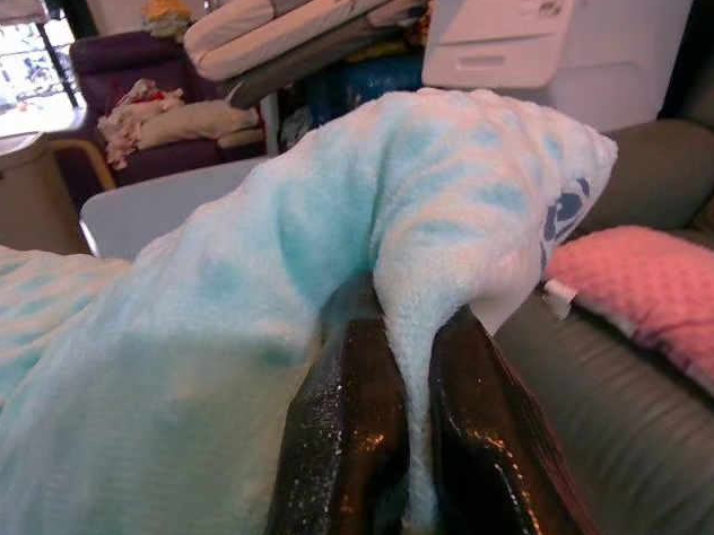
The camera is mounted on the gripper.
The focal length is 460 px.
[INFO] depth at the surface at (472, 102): 0.131 m
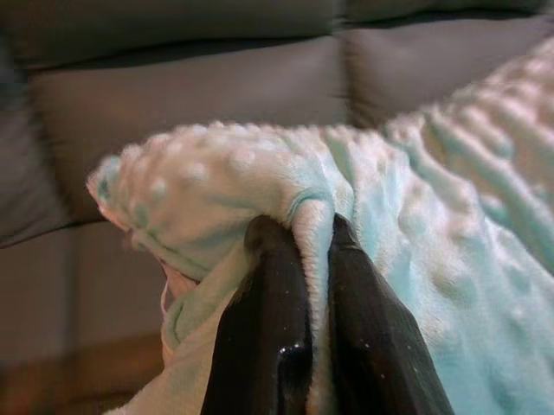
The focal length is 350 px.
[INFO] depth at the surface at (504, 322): 0.096 m
